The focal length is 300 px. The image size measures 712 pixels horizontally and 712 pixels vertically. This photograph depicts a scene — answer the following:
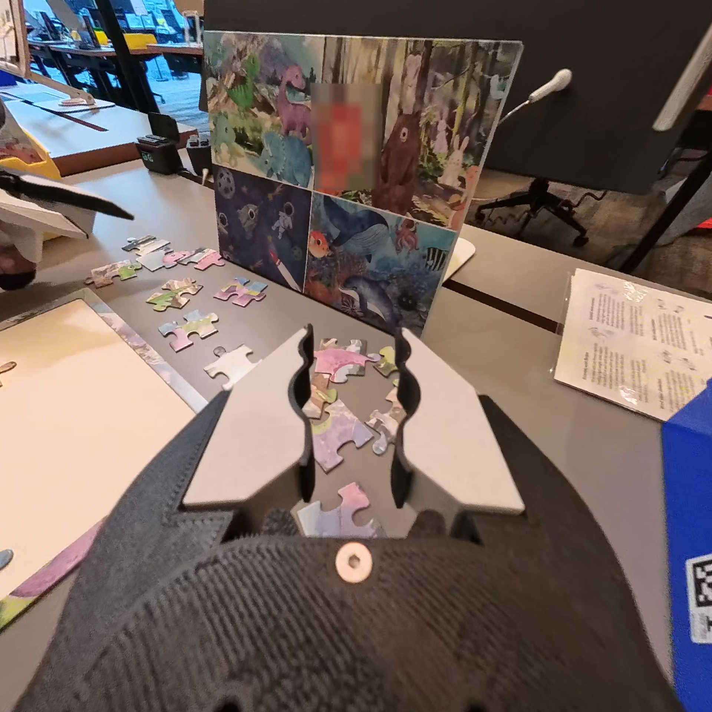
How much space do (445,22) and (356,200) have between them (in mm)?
134

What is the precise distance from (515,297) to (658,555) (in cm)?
26.0

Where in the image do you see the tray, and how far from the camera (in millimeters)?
[77,385], 267 millimeters

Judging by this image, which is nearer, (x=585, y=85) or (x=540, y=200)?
(x=585, y=85)

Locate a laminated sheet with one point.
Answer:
(635,346)

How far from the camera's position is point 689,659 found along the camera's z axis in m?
0.146

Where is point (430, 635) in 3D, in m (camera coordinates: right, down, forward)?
(0.011, 0.040, 0.042)

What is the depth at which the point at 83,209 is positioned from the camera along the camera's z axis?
0.342 m

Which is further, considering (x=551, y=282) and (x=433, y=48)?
(x=551, y=282)

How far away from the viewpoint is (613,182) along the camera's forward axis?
207 millimetres

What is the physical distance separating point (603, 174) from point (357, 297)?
0.213 meters

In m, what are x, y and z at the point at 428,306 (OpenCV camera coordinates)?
(0.068, -0.046, 0.278)

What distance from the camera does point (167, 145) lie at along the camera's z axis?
1.956 feet

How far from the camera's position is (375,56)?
22.3 cm

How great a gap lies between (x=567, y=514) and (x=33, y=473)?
12.64 inches

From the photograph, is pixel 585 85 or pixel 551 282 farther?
pixel 551 282

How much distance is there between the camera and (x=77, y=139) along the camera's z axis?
2.284 feet

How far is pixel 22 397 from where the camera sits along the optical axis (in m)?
0.259

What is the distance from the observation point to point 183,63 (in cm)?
230.3
